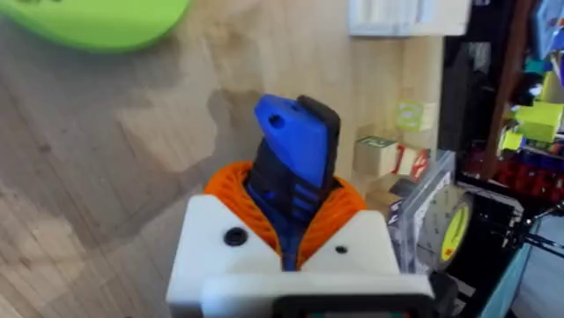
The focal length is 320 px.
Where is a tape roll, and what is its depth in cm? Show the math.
Position in the image: (449, 212)
Opposite edges: (427, 269), (460, 189)
Size in the image = √((460 − 427)² + (269 − 189)²) = 87 px
Physical size ≈ 11.1 cm
Distance from the camera = focal length × physical size ÷ size in the image = 320 × 11.1 ÷ 87 = 40.8 cm
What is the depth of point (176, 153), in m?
0.187
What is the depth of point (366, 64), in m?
0.295
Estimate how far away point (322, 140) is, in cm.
16.5
